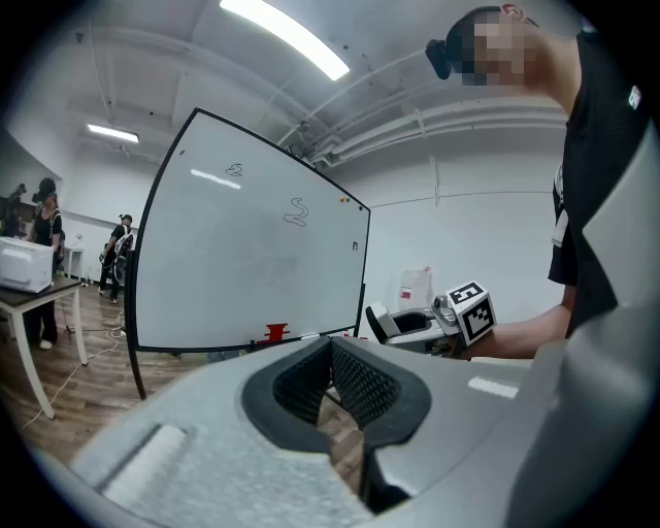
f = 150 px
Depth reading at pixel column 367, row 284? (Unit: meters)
1.82

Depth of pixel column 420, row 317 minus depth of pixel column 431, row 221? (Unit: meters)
-1.22

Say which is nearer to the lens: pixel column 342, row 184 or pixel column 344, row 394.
pixel column 344, row 394

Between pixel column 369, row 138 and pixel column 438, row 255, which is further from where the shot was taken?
pixel column 369, row 138

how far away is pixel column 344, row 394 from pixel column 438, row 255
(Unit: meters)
1.71

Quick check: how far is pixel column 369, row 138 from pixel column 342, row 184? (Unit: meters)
0.88

